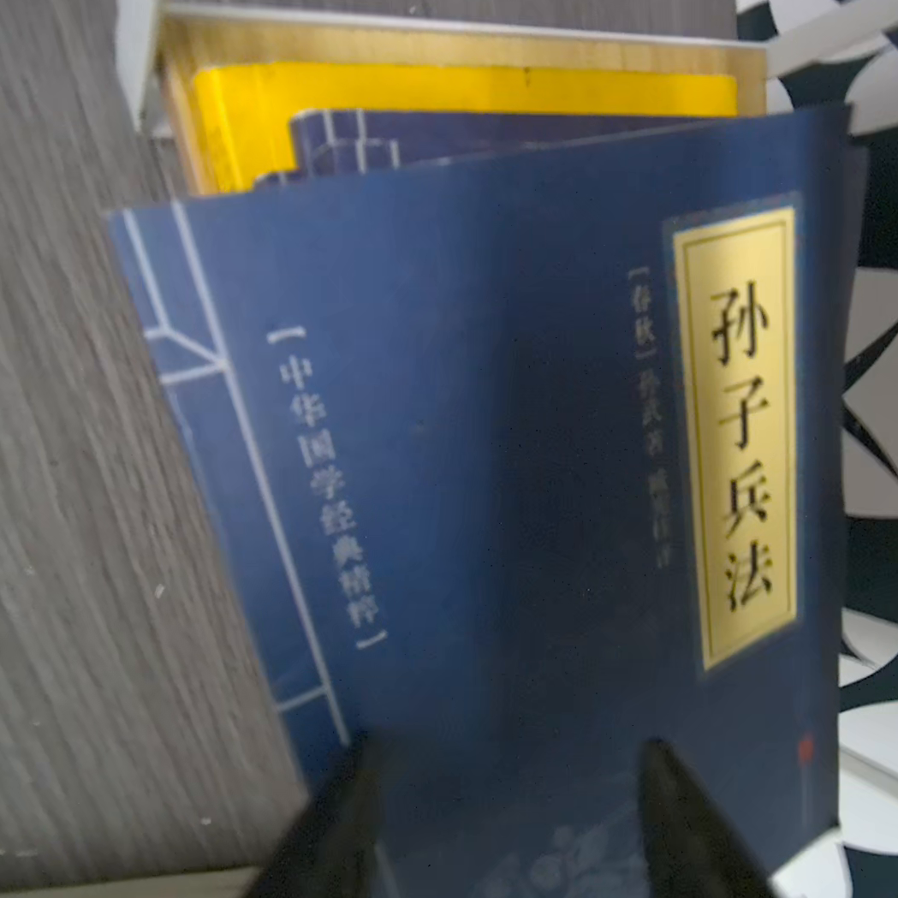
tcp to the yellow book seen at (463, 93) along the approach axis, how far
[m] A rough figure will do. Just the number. 0.08
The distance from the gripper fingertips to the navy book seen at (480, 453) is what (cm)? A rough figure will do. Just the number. 5
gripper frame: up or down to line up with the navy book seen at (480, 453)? up
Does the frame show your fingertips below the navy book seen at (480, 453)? yes
